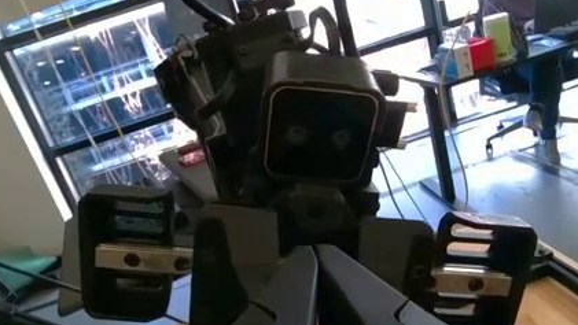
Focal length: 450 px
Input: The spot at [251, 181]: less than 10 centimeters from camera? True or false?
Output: False
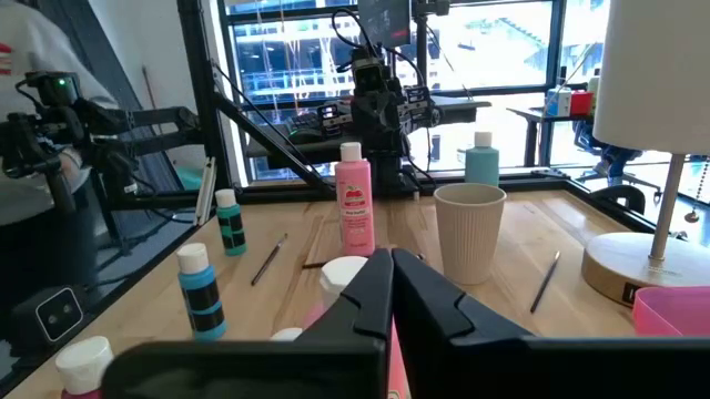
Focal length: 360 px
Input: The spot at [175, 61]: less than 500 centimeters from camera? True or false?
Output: True
